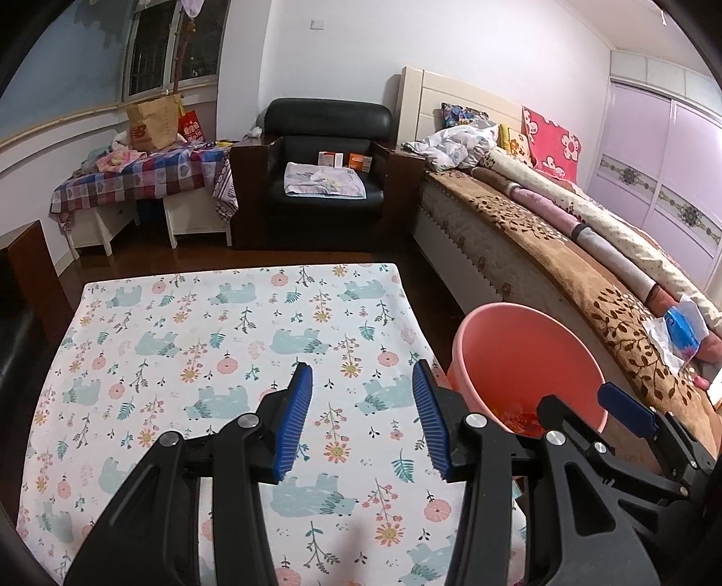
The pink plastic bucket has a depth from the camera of 0.367 m.
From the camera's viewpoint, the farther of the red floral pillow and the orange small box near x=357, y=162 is the red floral pillow.
